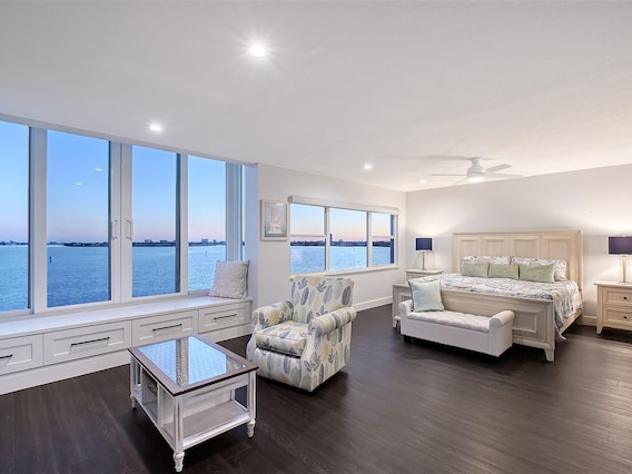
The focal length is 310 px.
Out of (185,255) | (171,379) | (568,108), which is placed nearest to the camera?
(171,379)

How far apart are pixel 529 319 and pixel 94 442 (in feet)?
14.2

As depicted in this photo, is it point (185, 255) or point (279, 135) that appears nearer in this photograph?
point (279, 135)

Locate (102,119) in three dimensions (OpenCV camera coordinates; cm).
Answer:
(-202, -111, 296)

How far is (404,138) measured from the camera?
3456mm

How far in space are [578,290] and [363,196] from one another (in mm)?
3769

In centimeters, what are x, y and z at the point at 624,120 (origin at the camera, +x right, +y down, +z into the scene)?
(290, -109, 292)

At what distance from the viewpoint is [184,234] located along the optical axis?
4.51 meters

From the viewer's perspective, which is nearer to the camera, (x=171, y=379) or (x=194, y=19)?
(x=194, y=19)

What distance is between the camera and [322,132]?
3.32m

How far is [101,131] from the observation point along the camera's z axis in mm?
3309

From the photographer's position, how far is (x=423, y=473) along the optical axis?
5.95ft

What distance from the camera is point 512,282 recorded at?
475 cm

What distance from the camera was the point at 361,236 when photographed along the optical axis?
6.34 metres

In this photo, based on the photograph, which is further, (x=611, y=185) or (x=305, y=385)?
(x=611, y=185)

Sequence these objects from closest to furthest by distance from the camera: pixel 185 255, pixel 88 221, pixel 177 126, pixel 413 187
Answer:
pixel 177 126, pixel 88 221, pixel 185 255, pixel 413 187

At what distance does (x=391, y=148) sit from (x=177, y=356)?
319 centimetres

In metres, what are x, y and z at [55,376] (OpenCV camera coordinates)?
(-2.53, 1.35, 3.04)

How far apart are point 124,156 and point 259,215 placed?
1.85m

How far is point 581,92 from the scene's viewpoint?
7.74 feet

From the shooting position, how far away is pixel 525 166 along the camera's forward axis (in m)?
4.73

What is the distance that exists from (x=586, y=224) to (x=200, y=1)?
6135 millimetres

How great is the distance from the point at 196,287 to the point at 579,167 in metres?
6.19
